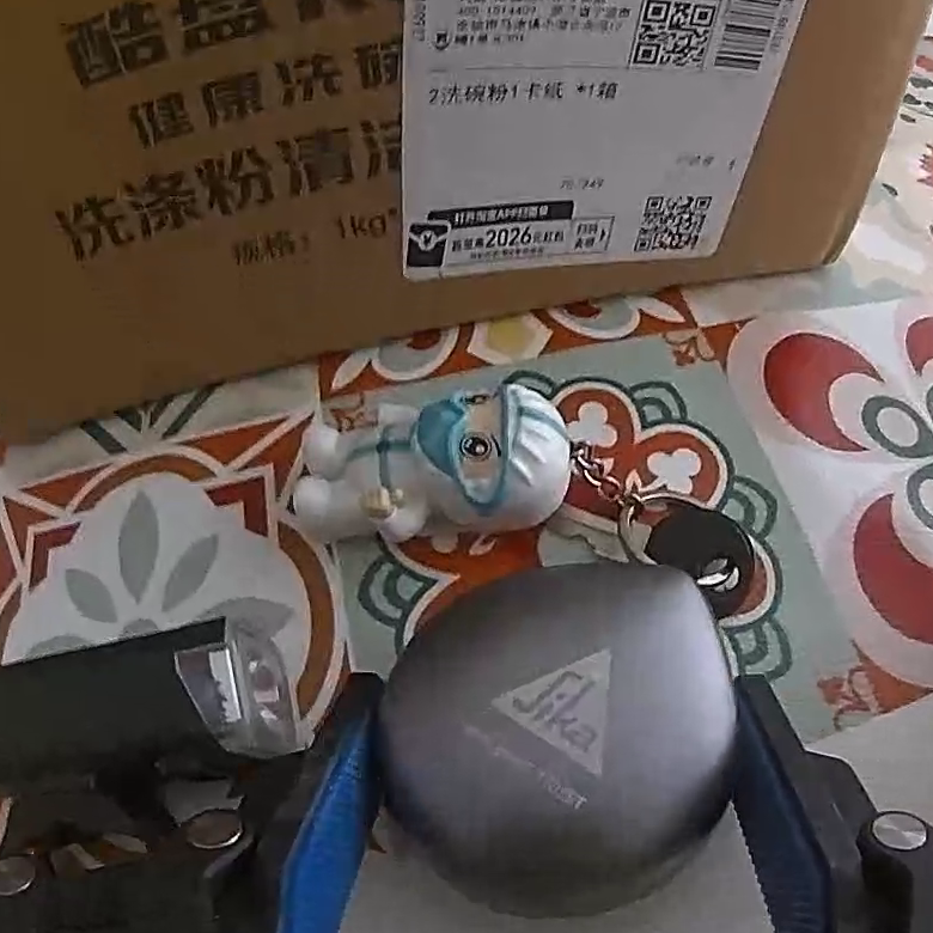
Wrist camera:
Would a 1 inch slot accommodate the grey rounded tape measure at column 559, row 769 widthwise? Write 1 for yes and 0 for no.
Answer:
0
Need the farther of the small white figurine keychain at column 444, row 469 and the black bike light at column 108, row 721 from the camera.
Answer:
The small white figurine keychain
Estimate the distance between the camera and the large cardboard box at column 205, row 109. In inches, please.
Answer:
4.0 inches
